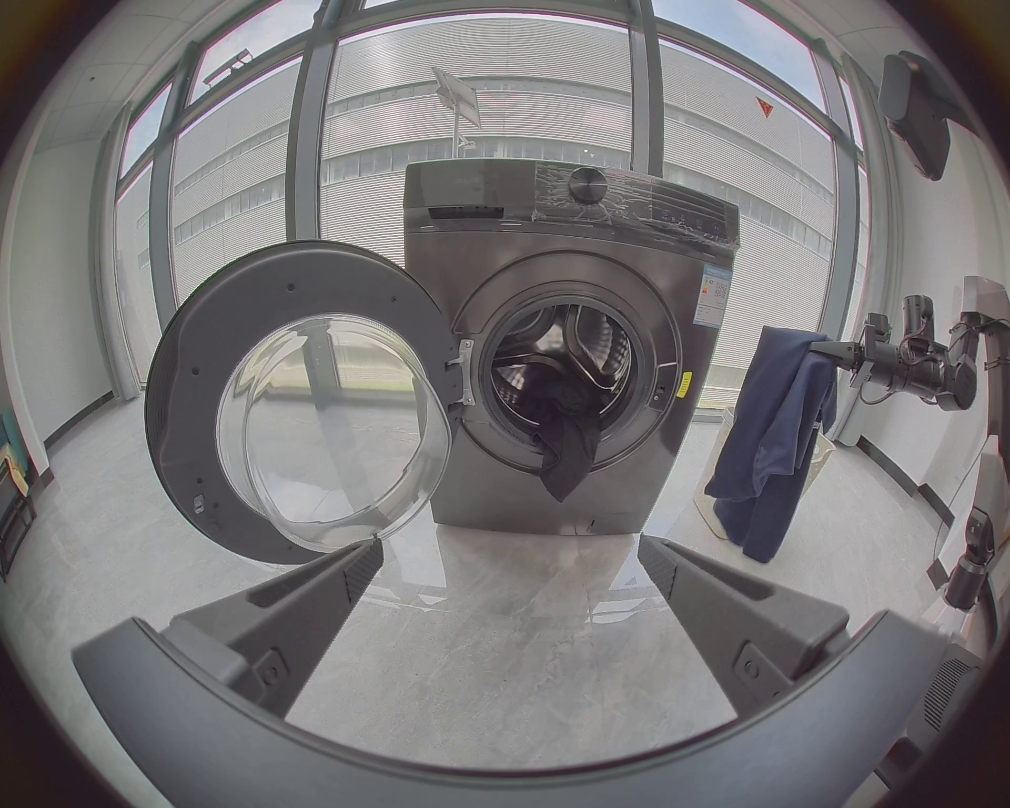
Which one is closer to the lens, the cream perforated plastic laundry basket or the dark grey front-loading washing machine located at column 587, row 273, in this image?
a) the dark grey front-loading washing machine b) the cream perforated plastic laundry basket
a)
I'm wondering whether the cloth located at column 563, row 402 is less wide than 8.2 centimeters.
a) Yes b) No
b)
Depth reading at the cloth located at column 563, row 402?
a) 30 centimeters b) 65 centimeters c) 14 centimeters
b)
